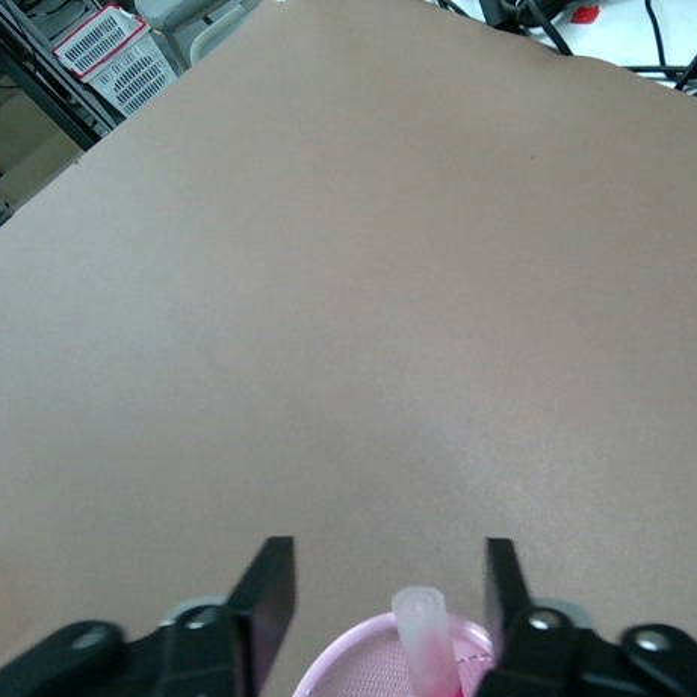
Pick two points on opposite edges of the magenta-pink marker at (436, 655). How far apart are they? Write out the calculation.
Real size ≈ 1.3 cm
Opposite edges: (408, 661), (452, 652)
Apparent size = √((452 - 408)² + (661 - 652)²) = 45 px
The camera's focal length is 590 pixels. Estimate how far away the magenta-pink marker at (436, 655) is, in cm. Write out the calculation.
Depth = focal length · real size / apparent size = 590 · 1.3 / 45 = 17.0 cm
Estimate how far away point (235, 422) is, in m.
0.375
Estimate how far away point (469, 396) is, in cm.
32.3
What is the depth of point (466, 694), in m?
0.187
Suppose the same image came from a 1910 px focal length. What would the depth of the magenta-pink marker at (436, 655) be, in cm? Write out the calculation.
Depth = focal length · real size / apparent size = 1910 · 1.3 / 45 = 55.2 cm
